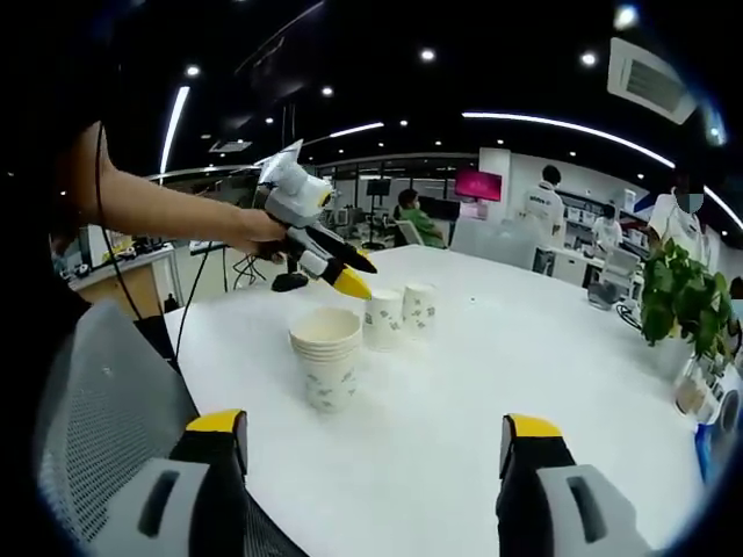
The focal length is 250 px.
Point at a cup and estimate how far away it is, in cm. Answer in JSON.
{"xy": [419, 302], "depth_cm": 39.8}
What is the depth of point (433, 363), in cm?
35.1
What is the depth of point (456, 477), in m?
0.18
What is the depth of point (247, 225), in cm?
27.9
